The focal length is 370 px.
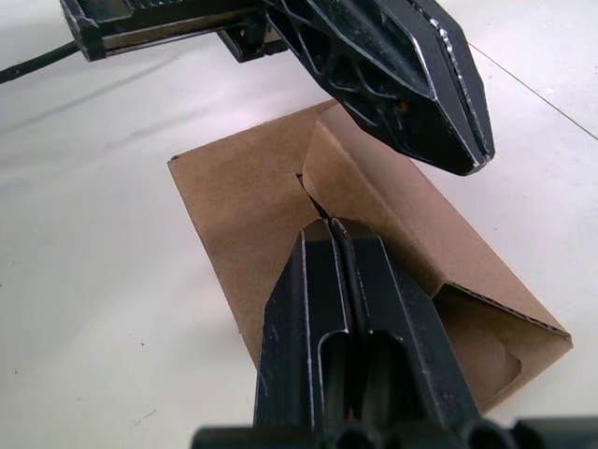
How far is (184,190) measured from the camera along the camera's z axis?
0.375 feet

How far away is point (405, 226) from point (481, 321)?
0.093 feet

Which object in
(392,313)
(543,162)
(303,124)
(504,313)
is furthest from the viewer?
(543,162)

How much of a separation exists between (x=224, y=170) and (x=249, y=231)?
0.075 ft

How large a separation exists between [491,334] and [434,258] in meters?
0.023

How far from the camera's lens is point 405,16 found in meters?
0.075

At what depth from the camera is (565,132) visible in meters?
0.237

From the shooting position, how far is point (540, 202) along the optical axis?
0.670 ft

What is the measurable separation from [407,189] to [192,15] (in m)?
0.075

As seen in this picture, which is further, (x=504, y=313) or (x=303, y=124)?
(x=303, y=124)

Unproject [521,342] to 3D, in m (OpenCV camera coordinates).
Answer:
(0.052, 0.028, 0.083)

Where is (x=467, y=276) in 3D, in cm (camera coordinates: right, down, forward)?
(4.0, 1.3, 8.5)

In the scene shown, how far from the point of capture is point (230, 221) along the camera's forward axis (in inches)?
4.26

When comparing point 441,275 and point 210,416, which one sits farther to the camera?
point 210,416

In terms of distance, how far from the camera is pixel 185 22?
0.099 meters

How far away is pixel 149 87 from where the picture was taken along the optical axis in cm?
24.3

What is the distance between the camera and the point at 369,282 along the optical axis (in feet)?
0.221

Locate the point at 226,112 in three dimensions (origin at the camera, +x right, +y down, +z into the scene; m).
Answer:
(-0.044, -0.068, 0.233)

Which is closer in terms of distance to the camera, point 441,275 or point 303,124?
point 441,275

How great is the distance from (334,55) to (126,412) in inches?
5.66

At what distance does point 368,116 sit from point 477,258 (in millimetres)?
44

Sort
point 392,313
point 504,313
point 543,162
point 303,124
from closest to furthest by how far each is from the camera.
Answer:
point 392,313 → point 504,313 → point 303,124 → point 543,162

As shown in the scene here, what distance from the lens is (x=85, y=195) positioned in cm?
19.4
